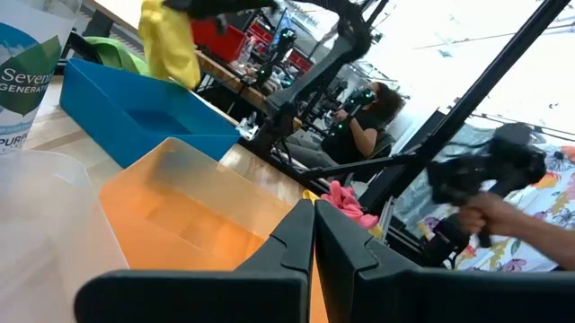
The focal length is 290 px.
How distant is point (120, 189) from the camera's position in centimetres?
28.6

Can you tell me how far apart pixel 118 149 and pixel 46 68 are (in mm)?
193

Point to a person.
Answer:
(377, 108)

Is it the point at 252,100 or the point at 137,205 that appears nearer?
the point at 137,205

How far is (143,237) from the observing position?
31.5 cm

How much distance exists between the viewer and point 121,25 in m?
1.307

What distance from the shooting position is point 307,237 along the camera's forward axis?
7.4 centimetres

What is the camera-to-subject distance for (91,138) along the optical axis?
40.7 centimetres

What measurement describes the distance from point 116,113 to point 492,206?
0.569 metres

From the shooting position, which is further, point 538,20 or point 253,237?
point 538,20

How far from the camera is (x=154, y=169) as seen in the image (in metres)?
0.378

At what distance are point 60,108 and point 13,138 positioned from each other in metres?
0.244

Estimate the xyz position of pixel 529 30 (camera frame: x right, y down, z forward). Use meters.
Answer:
(0.561, -0.311, 0.673)

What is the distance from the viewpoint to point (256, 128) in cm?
86.8

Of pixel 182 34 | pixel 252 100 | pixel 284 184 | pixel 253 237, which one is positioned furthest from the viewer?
pixel 252 100

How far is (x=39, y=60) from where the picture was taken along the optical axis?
202mm

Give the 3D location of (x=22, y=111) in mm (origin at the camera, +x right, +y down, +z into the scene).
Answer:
(-198, -39, 213)

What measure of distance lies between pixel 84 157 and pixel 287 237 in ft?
1.287
